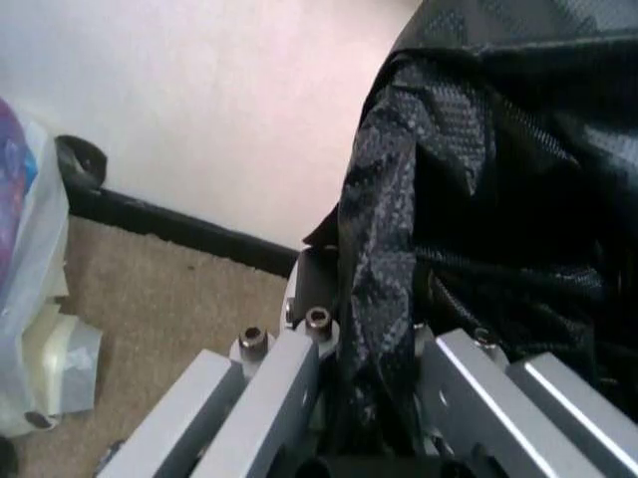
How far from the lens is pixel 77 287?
44.1cm

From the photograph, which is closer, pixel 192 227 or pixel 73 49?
pixel 73 49

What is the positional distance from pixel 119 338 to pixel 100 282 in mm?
74

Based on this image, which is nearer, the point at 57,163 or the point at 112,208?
the point at 57,163

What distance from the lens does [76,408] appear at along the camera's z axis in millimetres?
360

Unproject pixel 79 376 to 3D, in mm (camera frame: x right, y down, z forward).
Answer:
(-267, 112, 359)

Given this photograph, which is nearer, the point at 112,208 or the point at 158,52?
the point at 158,52

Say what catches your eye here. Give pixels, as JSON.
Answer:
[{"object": "bag", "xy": [379, 300]}]

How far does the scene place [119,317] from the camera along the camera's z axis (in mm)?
443

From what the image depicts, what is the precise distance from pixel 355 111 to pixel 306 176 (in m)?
0.10

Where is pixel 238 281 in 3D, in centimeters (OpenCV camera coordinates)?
(-13.3, 4.9, 55.0)

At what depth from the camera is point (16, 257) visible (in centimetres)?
32.1

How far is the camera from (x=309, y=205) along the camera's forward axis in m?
0.51

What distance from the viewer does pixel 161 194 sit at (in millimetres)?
495

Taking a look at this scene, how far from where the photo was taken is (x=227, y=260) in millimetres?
560

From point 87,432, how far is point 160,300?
154 millimetres

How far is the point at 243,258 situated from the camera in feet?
1.84

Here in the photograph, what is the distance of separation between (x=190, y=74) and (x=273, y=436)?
408 millimetres
